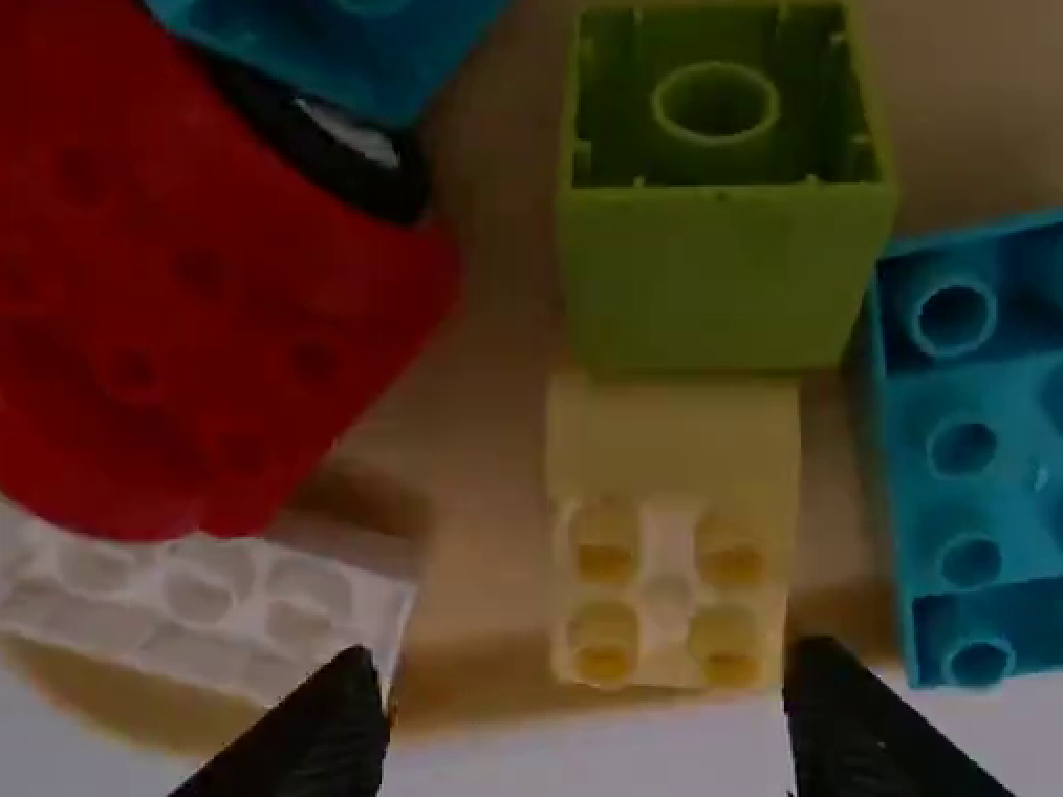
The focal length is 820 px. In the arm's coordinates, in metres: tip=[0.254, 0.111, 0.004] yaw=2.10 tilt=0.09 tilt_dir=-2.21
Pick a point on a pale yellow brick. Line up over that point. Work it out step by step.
Pale yellow brick: at (674, 592)
Spot straight below the gripper: (592, 599)
Error right in the picture ~ 0.011 m
Error up in the picture ~ 0.001 m
Picture right, in the arm's axes = (cos(yaw), sin(yaw)) = (cos(2.10), sin(2.10)) = (-0.505, 0.863)
Picture up, in the arm's axes = (-sin(yaw), cos(yaw)) = (-0.863, -0.505)
Move = error right * picture right + error up * picture up = 0.011 * (-0.505, 0.863) + 0.001 * (-0.863, -0.505) = (-0.006, 0.009) m
Target = tip + move = (0.254, 0.111) + (-0.006, 0.009) = (0.248, 0.120) m
Distance to move = sqrt((-0.006)**2 + 0.009**2) = 0.011 m
Already lined up (within 0.02 m)? 0.011 < 0.02, so yes
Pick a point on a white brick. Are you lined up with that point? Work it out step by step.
White brick: at (191, 602)
Spot straight below the gripper: (592, 599)
Error right in the picture ~ -0.061 m
Error up in the picture ~ -0.007 m
Picture right, in the arm's axes = (cos(yaw), sin(yaw)) = (cos(2.10), sin(2.10)) = (-0.505, 0.863)
Picture up, in the arm's axes = (-sin(yaw), cos(yaw)) = (-0.863, -0.505)
Move = error right * picture right + error up * picture up = -0.061 * (-0.505, 0.863) + (-0.007) * (-0.863, -0.505) = (0.037, -0.049) m
Target = tip + move = (0.254, 0.111) + (0.037, -0.049) = (0.291, 0.062) m
Distance to move = sqrt(0.037**2 + (-0.049)**2) = 0.061 m
Lined up (within 0.02 m)? 0.061 >= 0.02, so no
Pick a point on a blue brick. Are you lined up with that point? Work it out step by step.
Blue brick: at (1030, 437)
Spot straight below the gripper: (592, 599)
Error right in the picture ~ 0.051 m
Error up in the picture ~ 0.027 m
Picture right, in the arm's axes = (cos(yaw), sin(yaw)) = (cos(2.10), sin(2.10)) = (-0.505, 0.863)
Picture up, in the arm's axes = (-sin(yaw), cos(yaw)) = (-0.863, -0.505)
Move = error right * picture right + error up * picture up = 0.051 * (-0.505, 0.863) + 0.027 * (-0.863, -0.505) = (-0.049, 0.030) m
Target = tip + move = (0.254, 0.111) + (-0.049, 0.030) = (0.205, 0.141) m
Distance to move = sqrt((-0.049)**2 + 0.030**2) = 0.057 m
Lined up (within 0.02 m)? 0.057 >= 0.02, so no
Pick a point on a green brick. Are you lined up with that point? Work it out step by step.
Green brick: at (726, 277)
Spot straight below the gripper: (592, 599)
Error right in the picture ~ 0.014 m
Error up in the picture ~ 0.046 m
Picture right, in the arm's axes = (cos(yaw), sin(yaw)) = (cos(2.10), sin(2.10)) = (-0.505, 0.863)
Picture up, in the arm's axes = (-sin(yaw), cos(yaw)) = (-0.863, -0.505)
Move = error right * picture right + error up * picture up = 0.014 * (-0.505, 0.863) + 0.046 * (-0.863, -0.505) = (-0.047, -0.011) m
Target = tip + move = (0.254, 0.111) + (-0.047, -0.011) = (0.207, 0.100) m
Distance to move = sqrt((-0.047)**2 + (-0.011)**2) = 0.048 m
Lined up (within 0.02 m)? 0.048 >= 0.02, so no
